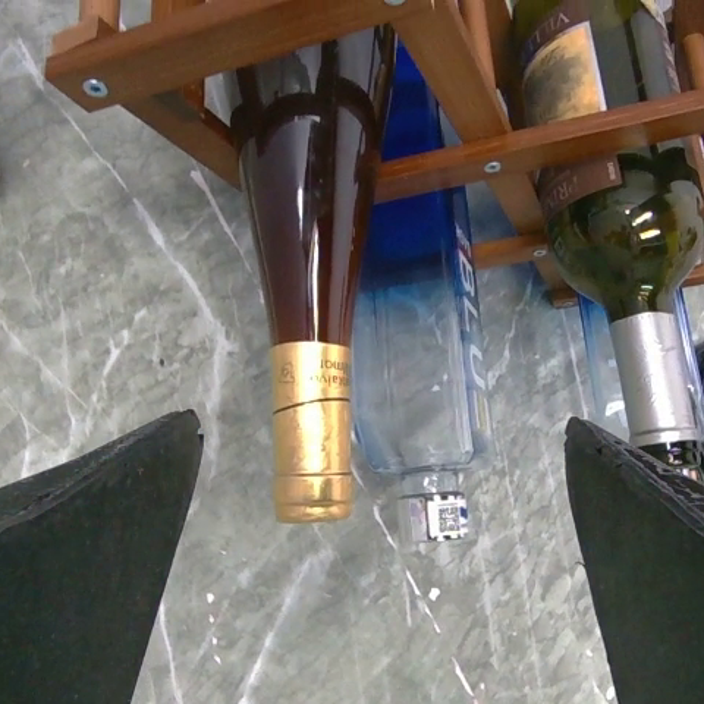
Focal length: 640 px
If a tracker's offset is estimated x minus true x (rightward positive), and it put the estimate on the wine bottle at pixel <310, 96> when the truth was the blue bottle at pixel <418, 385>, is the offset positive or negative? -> Negative.
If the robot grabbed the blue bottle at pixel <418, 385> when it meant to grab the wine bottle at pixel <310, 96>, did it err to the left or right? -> Right.
